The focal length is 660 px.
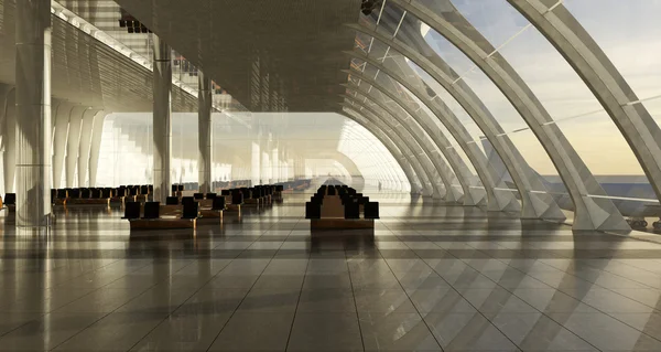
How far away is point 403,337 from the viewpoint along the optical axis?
19.0ft

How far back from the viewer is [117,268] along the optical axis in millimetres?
9836

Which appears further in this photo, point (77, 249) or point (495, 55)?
point (495, 55)

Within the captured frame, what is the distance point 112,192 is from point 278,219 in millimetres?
13934

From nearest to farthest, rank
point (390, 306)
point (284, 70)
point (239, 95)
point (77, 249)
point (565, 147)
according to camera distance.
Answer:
point (390, 306), point (77, 249), point (565, 147), point (284, 70), point (239, 95)

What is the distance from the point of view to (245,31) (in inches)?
769

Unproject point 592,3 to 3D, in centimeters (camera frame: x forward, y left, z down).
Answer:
(1991, -793, -521)

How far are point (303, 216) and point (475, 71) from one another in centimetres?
745

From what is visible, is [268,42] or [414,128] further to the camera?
[414,128]

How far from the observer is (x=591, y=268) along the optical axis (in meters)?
9.98

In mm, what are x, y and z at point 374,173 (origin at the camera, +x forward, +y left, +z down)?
(68625, -4546, -230)

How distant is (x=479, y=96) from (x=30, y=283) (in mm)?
18914

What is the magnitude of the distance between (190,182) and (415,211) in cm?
2070

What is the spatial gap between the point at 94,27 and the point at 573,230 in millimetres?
15588

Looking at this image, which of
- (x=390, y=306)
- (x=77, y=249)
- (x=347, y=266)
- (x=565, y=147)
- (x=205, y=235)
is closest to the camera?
(x=390, y=306)

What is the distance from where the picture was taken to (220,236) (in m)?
15.2

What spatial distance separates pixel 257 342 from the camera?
5.57 m

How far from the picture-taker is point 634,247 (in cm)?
1298

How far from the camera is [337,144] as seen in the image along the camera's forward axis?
178 ft

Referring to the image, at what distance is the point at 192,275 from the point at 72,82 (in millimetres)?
26491

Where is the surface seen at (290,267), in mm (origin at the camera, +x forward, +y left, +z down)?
(10055, 615, 1400)

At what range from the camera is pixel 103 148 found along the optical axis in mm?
47969

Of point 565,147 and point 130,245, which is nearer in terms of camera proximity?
point 130,245
